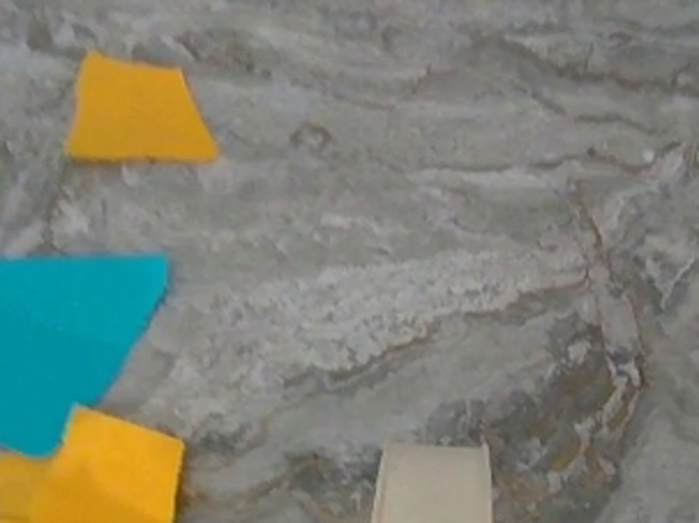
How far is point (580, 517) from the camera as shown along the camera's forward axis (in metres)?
0.265

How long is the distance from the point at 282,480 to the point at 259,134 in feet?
0.411

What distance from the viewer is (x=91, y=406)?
0.905ft

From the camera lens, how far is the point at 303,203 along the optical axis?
0.313 metres

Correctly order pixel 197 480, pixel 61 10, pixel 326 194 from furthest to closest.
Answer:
1. pixel 61 10
2. pixel 326 194
3. pixel 197 480

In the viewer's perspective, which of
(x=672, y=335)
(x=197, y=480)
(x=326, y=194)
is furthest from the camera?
(x=326, y=194)

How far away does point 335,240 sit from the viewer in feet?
1.005

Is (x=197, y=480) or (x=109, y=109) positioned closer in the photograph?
(x=197, y=480)

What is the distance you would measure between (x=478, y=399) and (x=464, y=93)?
0.398ft

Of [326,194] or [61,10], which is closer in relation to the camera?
[326,194]

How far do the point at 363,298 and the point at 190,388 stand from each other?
0.062 meters

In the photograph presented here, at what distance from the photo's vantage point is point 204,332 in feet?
0.948

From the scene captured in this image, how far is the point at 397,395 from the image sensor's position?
0.922 ft

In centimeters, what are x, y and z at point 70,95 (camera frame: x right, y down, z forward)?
(-10.2, -6.1, 33.1)

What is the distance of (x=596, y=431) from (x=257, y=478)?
0.342 ft

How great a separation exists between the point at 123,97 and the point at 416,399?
15.3 cm

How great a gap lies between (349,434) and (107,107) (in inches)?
5.86

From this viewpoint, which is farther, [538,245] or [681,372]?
[538,245]

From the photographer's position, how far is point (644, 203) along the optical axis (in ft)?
1.041

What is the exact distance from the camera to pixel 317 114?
1.087 ft

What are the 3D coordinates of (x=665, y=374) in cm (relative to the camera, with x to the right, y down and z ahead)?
(10.2, 3.6, 28.7)

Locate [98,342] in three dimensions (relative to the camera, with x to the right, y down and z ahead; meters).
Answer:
(-0.078, 0.025, 0.286)

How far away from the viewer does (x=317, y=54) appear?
0.345m
